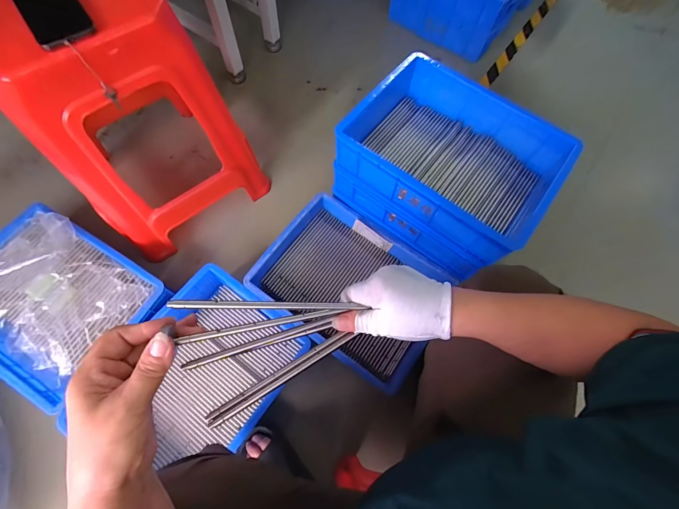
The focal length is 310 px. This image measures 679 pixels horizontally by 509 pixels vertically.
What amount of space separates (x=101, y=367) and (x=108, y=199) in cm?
49.5

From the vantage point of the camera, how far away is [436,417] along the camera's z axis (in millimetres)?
430

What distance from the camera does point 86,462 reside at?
216mm

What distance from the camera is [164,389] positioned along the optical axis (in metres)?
0.627

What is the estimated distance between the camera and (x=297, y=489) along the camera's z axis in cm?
37.4

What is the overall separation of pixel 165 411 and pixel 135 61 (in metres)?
0.633

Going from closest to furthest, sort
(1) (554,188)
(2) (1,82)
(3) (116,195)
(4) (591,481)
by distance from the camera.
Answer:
(4) (591,481)
(2) (1,82)
(1) (554,188)
(3) (116,195)

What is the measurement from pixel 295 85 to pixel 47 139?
2.324 ft

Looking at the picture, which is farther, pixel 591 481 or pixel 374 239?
pixel 374 239

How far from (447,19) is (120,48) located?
0.958 metres

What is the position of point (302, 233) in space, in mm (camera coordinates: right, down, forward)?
(-93, -54, 777)

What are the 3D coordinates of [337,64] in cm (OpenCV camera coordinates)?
(-0.8, -65.2, 106.5)

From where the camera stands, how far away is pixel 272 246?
72.7cm

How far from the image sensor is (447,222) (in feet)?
1.949

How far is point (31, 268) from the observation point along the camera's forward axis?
671 millimetres

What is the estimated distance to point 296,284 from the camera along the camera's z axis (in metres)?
0.752

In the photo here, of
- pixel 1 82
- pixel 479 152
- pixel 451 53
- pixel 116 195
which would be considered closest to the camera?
pixel 1 82

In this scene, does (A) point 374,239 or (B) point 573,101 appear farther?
(B) point 573,101

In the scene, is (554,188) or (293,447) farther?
(293,447)

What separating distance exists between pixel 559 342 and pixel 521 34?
122.0 cm

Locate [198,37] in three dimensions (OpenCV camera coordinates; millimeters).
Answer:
(-439, -673, 962)

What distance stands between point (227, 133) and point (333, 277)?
40.7cm

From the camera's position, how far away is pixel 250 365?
27.55 inches
